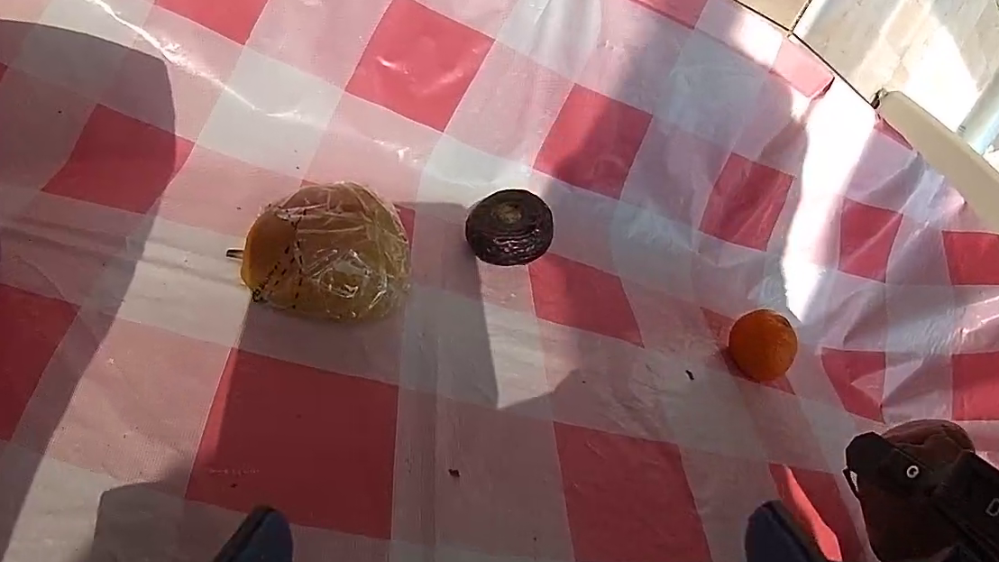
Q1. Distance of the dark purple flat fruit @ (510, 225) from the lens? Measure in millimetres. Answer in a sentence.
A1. Measured from the camera, the dark purple flat fruit @ (510, 225) is 237mm away.

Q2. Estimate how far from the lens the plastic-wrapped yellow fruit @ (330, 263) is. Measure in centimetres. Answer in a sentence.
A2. The plastic-wrapped yellow fruit @ (330, 263) has a depth from the camera of 16.9cm.

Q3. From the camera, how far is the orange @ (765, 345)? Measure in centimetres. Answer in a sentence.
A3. The z-distance from the camera to the orange @ (765, 345) is 26.8cm.

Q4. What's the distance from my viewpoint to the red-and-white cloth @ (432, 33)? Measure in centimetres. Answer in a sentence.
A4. The camera is separated from the red-and-white cloth @ (432, 33) by 23.0cm.

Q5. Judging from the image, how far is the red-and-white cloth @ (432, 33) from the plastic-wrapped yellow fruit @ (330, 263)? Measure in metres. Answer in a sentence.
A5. The vector from the red-and-white cloth @ (432, 33) to the plastic-wrapped yellow fruit @ (330, 263) has a length of 0.138m.

